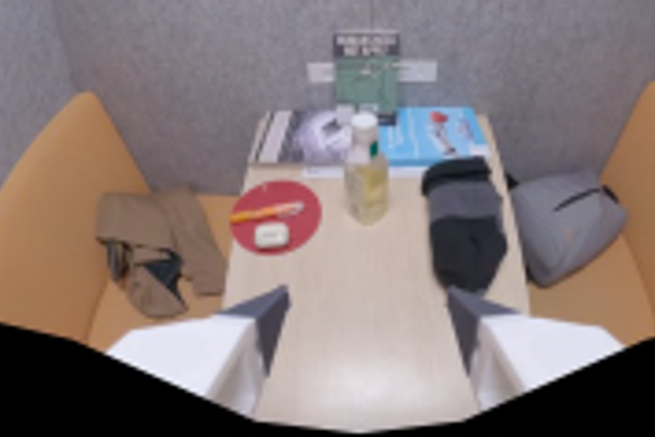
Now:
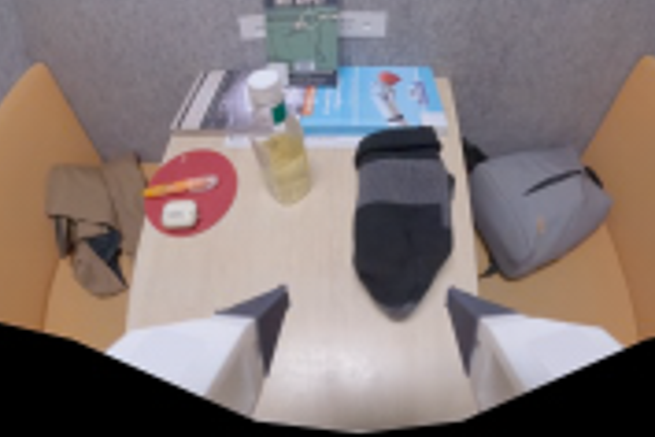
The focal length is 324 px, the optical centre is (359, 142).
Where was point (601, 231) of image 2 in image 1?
[619, 241]
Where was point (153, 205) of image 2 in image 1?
[244, 228]
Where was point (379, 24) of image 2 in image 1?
[430, 71]
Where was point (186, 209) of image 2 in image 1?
[279, 230]
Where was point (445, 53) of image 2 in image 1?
[484, 94]
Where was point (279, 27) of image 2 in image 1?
[347, 74]
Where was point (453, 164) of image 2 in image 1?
[499, 186]
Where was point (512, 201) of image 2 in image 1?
[543, 218]
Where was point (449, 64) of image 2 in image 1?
[487, 104]
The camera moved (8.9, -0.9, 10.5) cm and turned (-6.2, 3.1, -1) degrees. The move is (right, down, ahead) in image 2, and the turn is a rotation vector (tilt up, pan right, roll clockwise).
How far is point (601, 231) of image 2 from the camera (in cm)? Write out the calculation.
Same point in image 1: (619, 241)
Lens distortion: too large to triangulate
Estimated depth: about 71.3 cm
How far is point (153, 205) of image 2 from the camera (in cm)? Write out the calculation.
Same point in image 1: (244, 228)
Lens distortion: too large to triangulate
Estimated depth: about 44.6 cm
